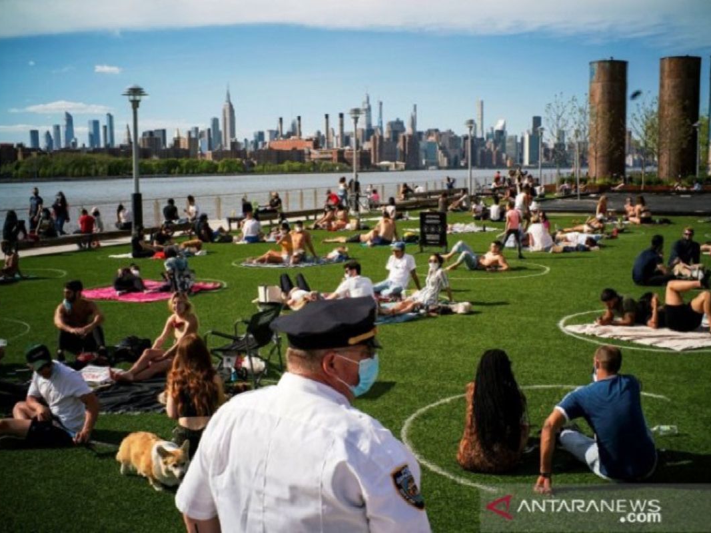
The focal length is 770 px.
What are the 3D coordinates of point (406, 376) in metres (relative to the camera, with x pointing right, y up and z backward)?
(0.72, -1.55, -10.82)

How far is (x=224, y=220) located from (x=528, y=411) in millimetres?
35023

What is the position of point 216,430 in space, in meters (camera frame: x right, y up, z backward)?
(-0.52, -0.61, -2.87)

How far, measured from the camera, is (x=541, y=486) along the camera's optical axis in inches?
256

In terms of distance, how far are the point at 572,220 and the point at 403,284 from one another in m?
23.2

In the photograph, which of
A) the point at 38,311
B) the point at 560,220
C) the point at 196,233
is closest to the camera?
the point at 38,311

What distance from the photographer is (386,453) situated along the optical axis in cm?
250

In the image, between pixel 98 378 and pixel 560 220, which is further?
pixel 560 220

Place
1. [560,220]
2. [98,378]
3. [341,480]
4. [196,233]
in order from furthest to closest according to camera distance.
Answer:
[560,220] > [196,233] > [98,378] > [341,480]

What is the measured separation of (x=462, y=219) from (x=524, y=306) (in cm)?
2310

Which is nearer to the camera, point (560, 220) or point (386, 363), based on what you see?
point (386, 363)

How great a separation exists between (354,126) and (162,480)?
37.0 m

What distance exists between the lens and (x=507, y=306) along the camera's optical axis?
622 inches

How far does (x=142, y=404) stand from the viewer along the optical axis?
9909mm

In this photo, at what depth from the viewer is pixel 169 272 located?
59.1 feet

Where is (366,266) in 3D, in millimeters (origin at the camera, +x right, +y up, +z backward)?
(332, 10, -22483)

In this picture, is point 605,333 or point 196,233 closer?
point 605,333

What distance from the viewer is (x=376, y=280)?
65.6ft

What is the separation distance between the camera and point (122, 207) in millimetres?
34009

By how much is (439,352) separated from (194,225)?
20.5 meters

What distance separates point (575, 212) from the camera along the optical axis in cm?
4270

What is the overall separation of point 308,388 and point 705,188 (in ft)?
217

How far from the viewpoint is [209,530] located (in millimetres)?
3016
